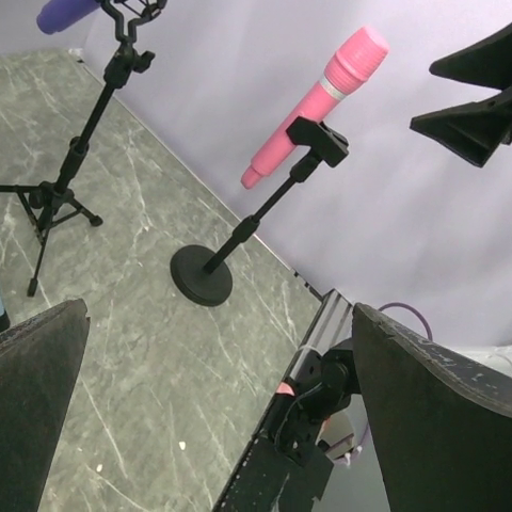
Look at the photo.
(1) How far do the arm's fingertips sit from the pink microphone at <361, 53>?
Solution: 40.7 cm.
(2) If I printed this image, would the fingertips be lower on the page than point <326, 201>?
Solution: Yes.
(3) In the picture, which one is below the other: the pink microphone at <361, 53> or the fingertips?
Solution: The fingertips.
